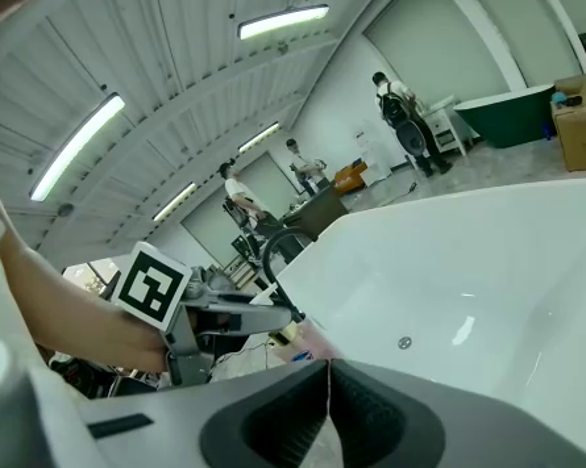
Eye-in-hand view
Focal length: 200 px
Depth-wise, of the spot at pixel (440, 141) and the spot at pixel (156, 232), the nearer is the spot at pixel (440, 141).
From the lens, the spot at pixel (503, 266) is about forty-six centimetres away.
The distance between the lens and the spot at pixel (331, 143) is five hundred twenty-five centimetres.
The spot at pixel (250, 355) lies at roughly one hundred eighty-nine centimetres from the camera.
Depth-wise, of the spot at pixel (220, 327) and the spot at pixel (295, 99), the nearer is the spot at pixel (220, 327).
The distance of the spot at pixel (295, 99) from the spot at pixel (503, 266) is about five hundred forty-one centimetres.
